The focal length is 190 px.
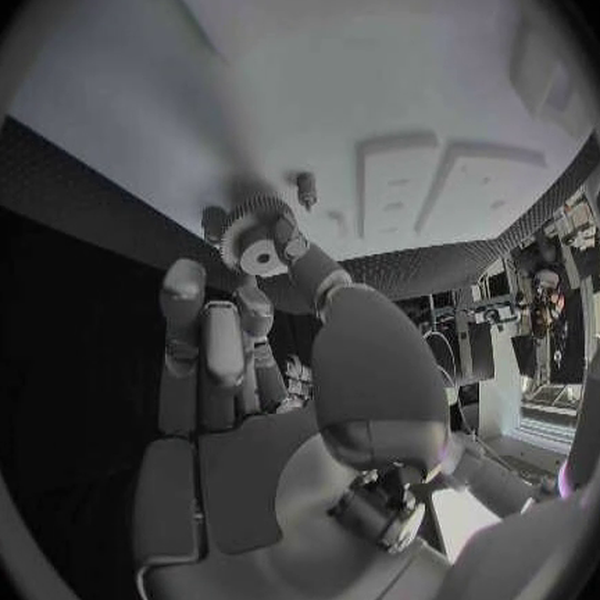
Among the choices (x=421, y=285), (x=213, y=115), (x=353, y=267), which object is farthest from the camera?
(x=421, y=285)

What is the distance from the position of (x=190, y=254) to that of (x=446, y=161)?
271mm

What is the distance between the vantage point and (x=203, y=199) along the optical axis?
129mm

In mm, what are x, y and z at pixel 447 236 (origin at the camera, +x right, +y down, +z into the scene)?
(195, -67, 196)

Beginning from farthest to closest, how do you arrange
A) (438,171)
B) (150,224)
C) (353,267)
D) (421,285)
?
(421,285) > (353,267) > (150,224) > (438,171)

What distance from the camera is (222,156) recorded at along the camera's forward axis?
0.098 meters

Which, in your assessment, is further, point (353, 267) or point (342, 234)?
point (353, 267)

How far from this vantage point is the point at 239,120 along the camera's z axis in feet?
0.258

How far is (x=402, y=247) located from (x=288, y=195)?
0.177 meters

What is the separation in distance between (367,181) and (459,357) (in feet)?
4.228

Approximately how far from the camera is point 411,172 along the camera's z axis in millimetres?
109

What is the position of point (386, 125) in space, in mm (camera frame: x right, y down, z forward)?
(50, -79, 83)

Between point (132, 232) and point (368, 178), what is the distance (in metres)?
0.228

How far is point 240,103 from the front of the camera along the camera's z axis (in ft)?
0.230

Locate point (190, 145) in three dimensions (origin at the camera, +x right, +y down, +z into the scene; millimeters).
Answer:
(-64, -74, 85)

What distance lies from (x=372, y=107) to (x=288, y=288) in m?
0.324

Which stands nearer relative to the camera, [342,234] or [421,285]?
[342,234]

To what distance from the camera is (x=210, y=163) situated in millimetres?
101

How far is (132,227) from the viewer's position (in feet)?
0.454

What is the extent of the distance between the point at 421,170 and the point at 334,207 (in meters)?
0.077

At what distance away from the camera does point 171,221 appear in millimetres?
148

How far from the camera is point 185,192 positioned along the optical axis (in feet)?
0.387

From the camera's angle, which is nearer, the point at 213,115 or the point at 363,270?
the point at 213,115
